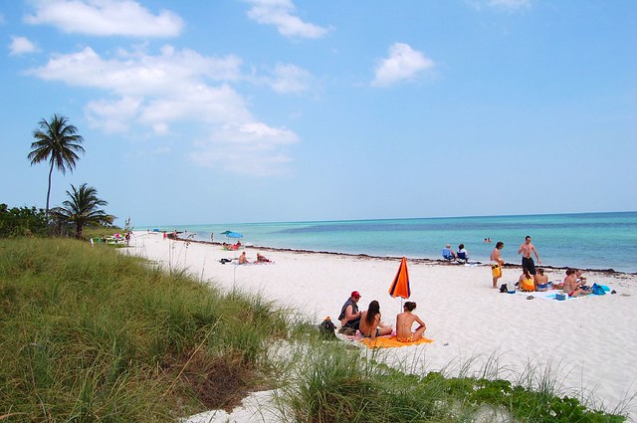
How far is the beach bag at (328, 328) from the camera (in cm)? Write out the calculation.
Edge pixels: (327, 316), (327, 339)
Physical span: about 33.6 cm
Span in pixels = 339 - 316 = 23 px
Focal length: about 430 px
Distance = focal length * physical span / span in pixels = 430 * 33.6 / 23 = 628.2 cm
